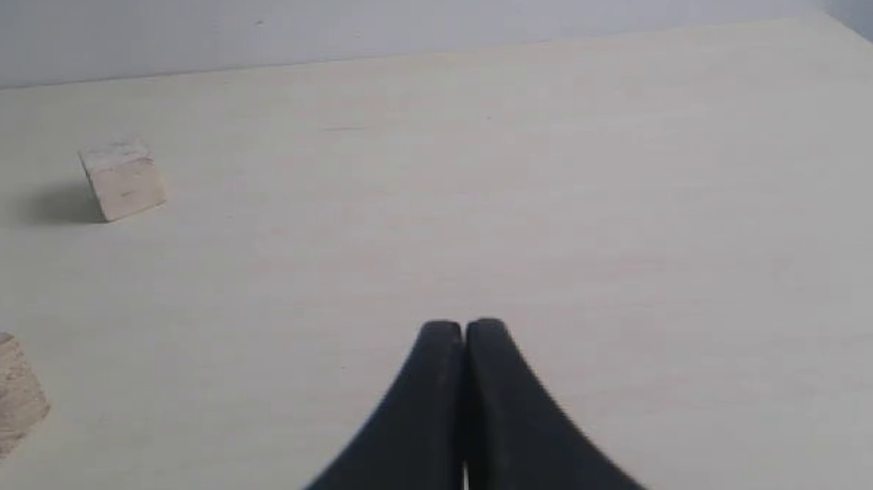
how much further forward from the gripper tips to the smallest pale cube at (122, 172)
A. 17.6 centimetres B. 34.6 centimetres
B. 34.6 centimetres
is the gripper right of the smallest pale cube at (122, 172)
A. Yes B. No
A. Yes
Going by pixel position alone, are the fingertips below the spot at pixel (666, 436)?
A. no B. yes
A. no
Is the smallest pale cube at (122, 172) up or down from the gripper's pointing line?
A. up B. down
B. down
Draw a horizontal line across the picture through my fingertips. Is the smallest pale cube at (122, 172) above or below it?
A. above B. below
A. above
